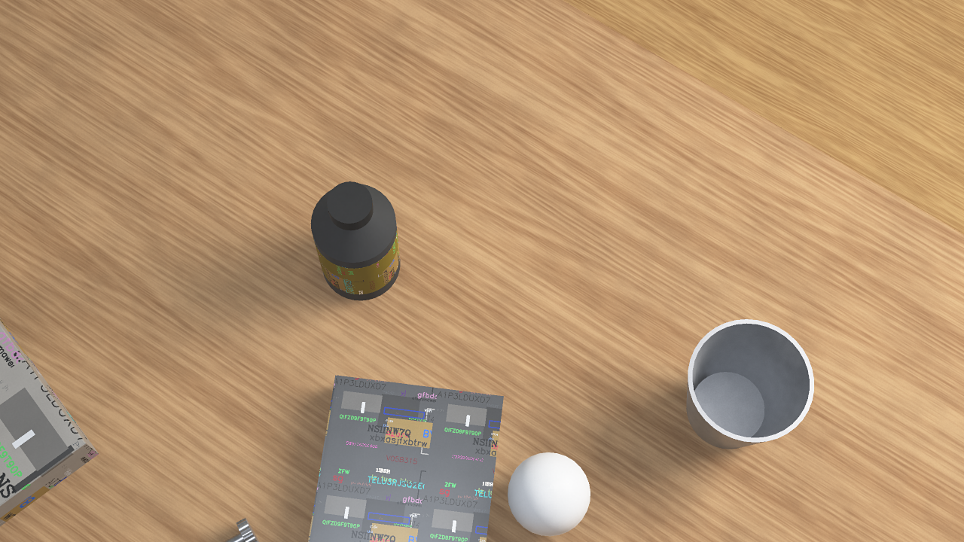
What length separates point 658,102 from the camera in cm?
106.4

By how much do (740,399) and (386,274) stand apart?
271 mm

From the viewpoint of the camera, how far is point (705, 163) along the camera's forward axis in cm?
104.7

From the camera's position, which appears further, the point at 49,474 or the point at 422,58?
the point at 422,58

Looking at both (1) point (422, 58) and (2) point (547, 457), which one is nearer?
(2) point (547, 457)

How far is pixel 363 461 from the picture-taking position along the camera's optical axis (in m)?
0.938

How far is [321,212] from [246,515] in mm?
220

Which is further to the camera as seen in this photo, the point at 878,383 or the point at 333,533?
the point at 878,383

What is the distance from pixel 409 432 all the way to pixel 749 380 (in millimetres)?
251

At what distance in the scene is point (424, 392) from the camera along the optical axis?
0.955 metres

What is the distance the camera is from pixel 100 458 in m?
0.963

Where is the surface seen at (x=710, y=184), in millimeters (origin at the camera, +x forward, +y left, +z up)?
(1042, -175, 66)

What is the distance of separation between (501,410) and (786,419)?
195 mm

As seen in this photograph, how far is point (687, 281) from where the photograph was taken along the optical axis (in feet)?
3.333

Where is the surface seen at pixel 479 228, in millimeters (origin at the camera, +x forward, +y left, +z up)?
(1026, 2, 32)

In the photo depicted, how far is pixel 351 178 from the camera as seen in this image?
1.037 m

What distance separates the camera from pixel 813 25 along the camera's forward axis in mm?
2104

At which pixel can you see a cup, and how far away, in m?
(747, 385), 0.987 m
